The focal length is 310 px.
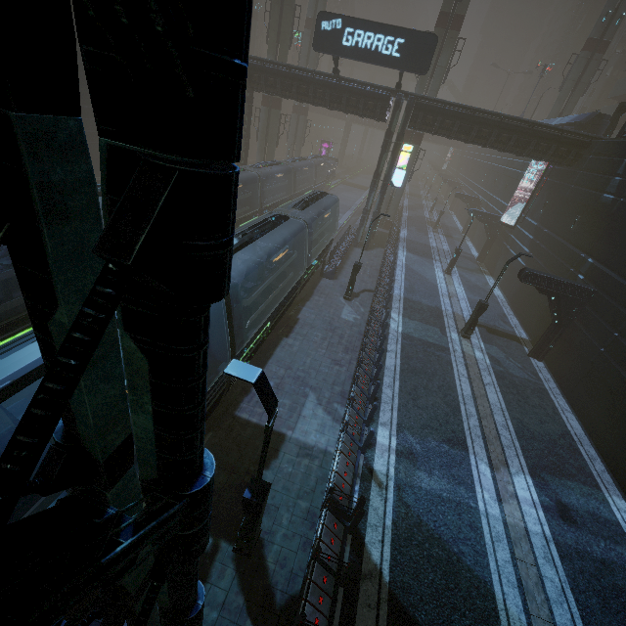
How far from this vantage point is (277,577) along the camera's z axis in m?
7.48

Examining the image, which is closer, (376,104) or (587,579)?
(587,579)

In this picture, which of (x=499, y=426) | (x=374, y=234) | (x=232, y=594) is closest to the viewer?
(x=232, y=594)

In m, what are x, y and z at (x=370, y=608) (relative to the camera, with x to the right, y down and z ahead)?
(1.34, 6.95, 7.36)

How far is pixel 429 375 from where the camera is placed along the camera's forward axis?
15344 millimetres

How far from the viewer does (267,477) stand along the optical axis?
9.43 meters

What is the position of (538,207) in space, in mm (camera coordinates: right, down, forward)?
(18706, -8724, 25969)

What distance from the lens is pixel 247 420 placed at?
11.0m

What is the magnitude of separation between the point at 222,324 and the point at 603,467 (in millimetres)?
15941

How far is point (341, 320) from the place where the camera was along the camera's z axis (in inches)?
704

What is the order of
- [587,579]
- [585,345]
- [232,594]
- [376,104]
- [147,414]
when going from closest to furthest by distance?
[147,414]
[232,594]
[587,579]
[585,345]
[376,104]

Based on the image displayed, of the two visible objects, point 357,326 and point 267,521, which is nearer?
point 267,521

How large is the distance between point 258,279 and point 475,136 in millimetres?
20716

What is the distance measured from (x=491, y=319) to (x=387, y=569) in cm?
1884

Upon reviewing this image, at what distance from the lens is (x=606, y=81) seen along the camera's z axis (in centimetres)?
5234

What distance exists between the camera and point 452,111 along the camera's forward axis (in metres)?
22.1

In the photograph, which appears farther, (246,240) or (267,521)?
(246,240)

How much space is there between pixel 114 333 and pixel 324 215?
17.8 meters

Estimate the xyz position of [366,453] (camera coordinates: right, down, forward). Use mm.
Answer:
(1852, 4877, 10875)

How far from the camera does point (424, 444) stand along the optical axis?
11.7 meters

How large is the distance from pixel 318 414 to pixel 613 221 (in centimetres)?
1897

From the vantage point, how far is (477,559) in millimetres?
8742

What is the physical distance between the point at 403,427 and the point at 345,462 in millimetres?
3461
